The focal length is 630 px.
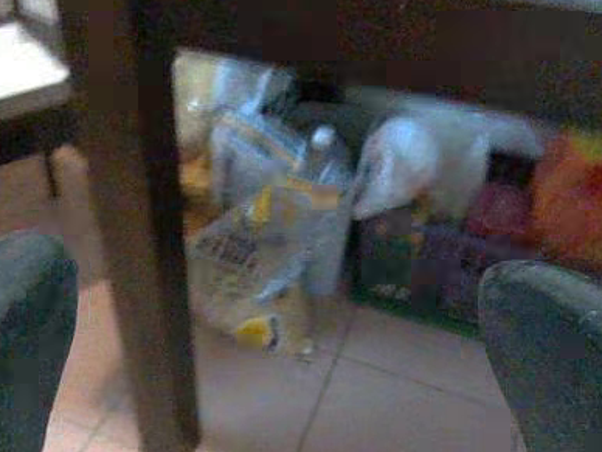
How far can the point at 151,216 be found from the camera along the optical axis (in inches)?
21.82

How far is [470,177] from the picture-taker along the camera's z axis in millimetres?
1064

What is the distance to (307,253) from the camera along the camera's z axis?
940 millimetres

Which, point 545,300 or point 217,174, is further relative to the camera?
point 217,174

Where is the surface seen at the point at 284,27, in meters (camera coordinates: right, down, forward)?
(-0.011, -0.127, 0.405)

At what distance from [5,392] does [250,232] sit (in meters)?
0.849

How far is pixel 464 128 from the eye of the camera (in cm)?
109.6

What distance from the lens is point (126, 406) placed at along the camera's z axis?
926 millimetres

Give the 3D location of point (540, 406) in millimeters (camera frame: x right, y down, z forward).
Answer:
(32, 24, 89)

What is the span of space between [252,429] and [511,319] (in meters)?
0.874

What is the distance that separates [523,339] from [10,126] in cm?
78.8

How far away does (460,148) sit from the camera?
1.086 m

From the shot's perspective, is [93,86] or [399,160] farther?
[399,160]

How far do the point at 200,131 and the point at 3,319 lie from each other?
960 millimetres

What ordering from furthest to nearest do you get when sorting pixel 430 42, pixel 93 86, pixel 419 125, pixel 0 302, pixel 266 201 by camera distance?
pixel 419 125 > pixel 266 201 > pixel 93 86 > pixel 430 42 > pixel 0 302

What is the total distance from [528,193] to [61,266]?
0.976 meters

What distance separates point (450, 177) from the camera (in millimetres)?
1055

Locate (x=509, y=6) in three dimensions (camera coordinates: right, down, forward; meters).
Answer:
(0.108, -0.115, 0.342)

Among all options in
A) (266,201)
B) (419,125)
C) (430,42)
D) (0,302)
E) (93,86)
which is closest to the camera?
(0,302)

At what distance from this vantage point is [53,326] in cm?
8.7

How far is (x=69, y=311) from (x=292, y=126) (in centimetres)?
95.5

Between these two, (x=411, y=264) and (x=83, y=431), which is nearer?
(x=83, y=431)

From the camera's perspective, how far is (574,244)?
0.958 metres
